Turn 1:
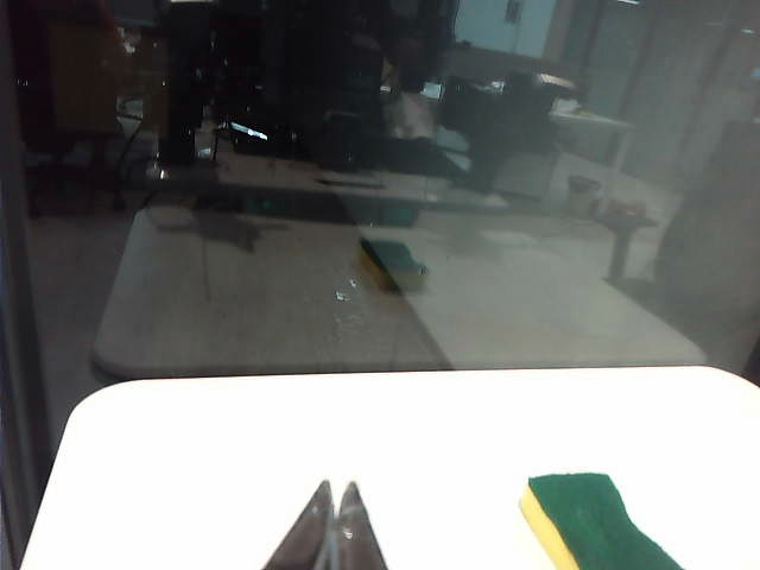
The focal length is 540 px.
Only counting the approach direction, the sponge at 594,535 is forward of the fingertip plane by 16.8 cm.
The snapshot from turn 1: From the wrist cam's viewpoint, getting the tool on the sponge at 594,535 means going down.
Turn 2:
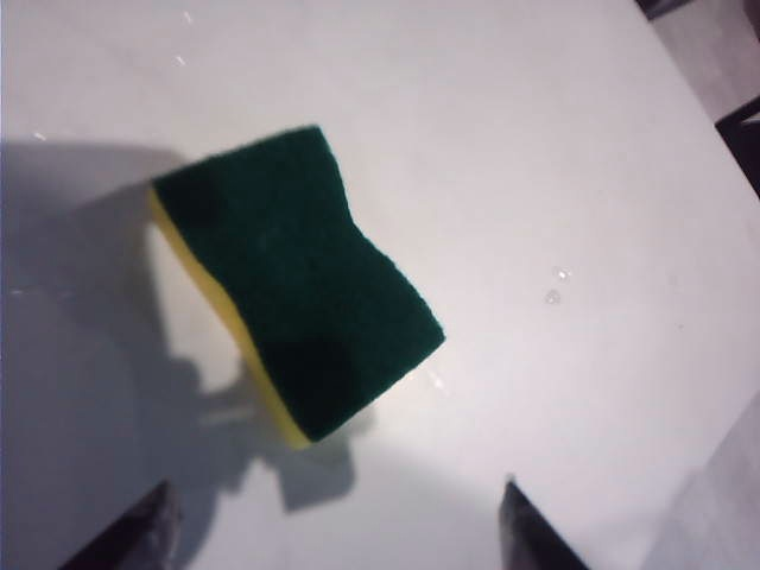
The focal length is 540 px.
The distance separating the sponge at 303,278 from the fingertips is 11.1 cm.
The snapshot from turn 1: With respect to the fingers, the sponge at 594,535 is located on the right.
